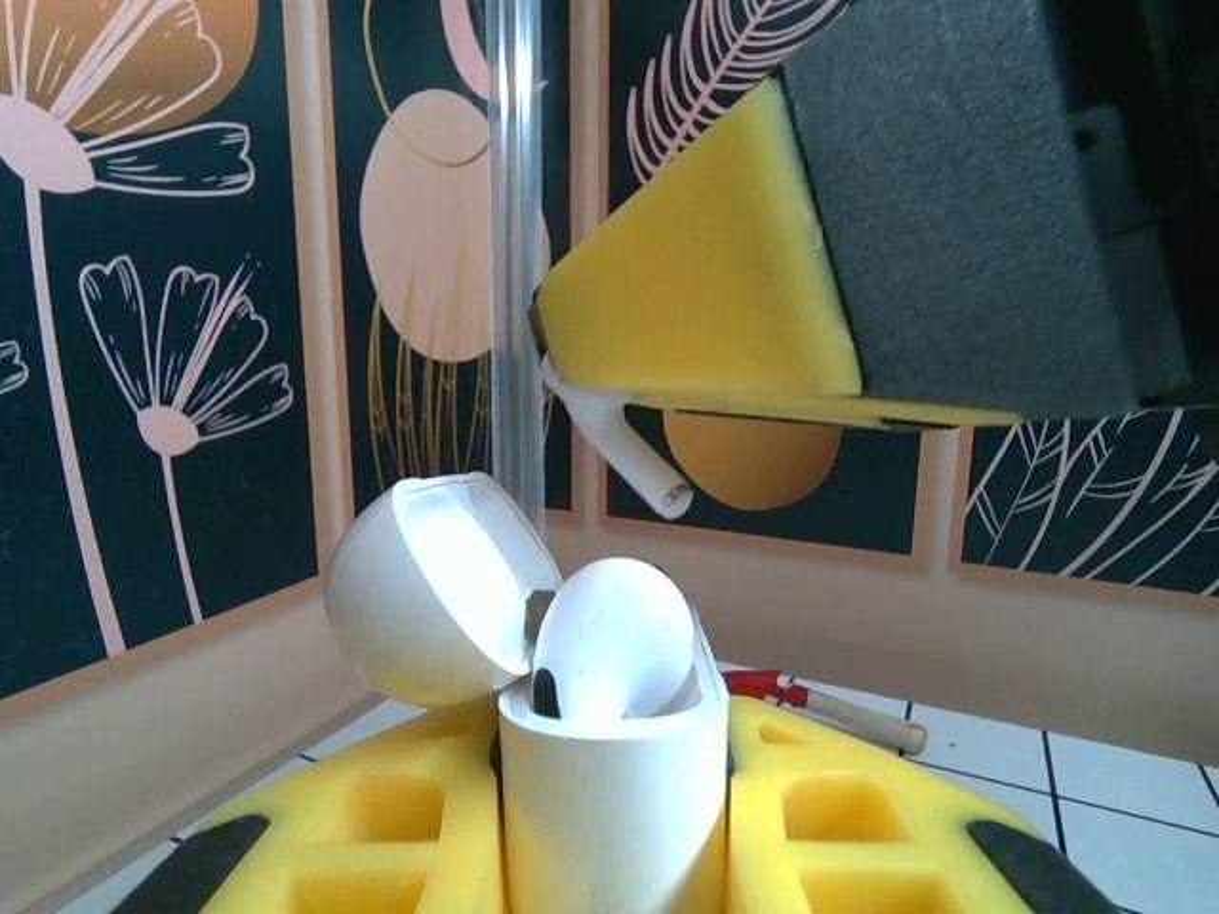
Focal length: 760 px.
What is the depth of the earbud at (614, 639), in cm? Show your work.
Real size ≈ 1.5 cm
Endpoints: (539, 635), (691, 645)
Size in the image = √((691 − 539)² + (645 − 635)²) = 152 px
Distance = focal length × real size / size in the image = 760 × 1.5 / 152 = 7.5 cm
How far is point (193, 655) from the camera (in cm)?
51.1
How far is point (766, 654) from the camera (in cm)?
75.2
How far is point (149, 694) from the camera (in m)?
0.485
